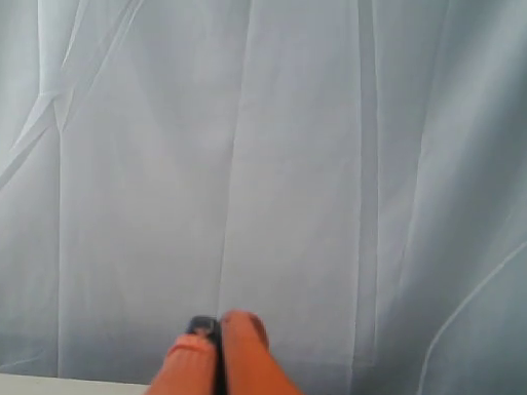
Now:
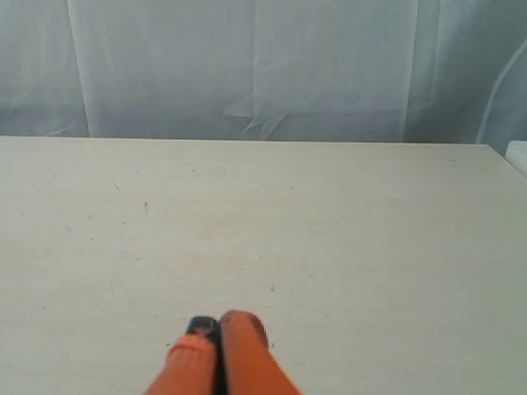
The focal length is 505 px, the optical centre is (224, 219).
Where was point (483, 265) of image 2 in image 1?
out of view
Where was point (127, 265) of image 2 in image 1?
out of view
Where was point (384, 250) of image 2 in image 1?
out of view
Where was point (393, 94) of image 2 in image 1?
[340, 351]
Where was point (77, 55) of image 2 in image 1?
[60, 296]
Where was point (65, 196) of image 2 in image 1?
out of view
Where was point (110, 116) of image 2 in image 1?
[81, 349]
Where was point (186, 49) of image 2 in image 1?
[159, 298]
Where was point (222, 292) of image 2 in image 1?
out of view
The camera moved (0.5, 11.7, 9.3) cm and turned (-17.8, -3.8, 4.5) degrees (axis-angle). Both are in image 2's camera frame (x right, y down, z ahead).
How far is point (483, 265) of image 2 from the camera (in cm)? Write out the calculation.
Match in image 1: out of view, so can't triangulate
Estimated depth: about 46.4 cm
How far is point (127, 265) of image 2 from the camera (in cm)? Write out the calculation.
Match in image 1: out of view, so can't triangulate
Estimated depth: about 45.4 cm
